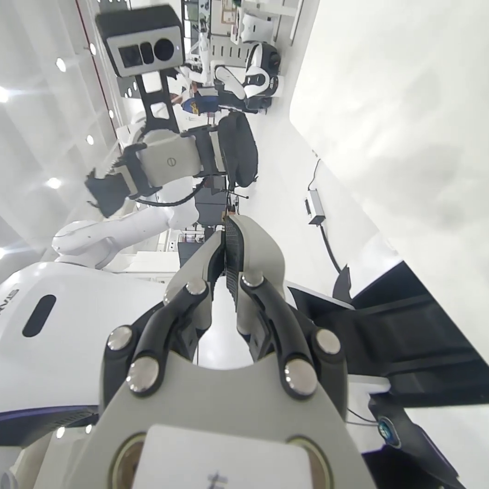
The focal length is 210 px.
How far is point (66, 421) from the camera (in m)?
0.339
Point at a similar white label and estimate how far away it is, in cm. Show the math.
Position in the image: (225, 456)
Edges: (140, 457), (309, 457)
Apparent size = 309 - 140 = 169 px
Real size ≈ 3.7 cm
Distance from the camera = focal length · real size / apparent size = 210 · 3.7 / 169 = 4.6 cm
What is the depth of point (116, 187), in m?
0.167
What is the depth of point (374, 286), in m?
0.670
